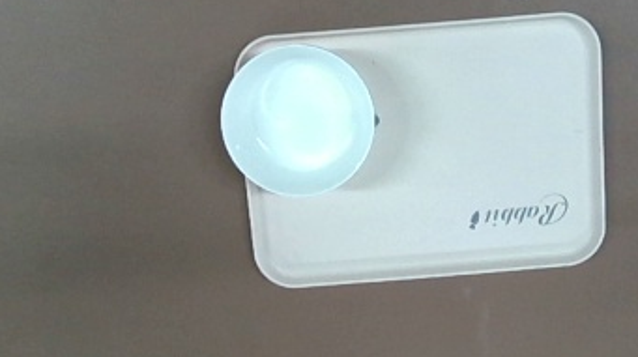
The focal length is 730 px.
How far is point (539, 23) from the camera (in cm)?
60.3
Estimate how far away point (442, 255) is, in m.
0.635
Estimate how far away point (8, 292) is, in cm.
63.9
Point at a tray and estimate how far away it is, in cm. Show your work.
Location: (502, 142)
Opposite edges: (416, 25), (436, 275)
Apparent size = √((436 - 416)² + (275 - 25)²) = 251 px
Actual size ≈ 21.8 cm
Depth = focal length · actual size / apparent size = 730 · 21.8 / 251 = 63.4 cm
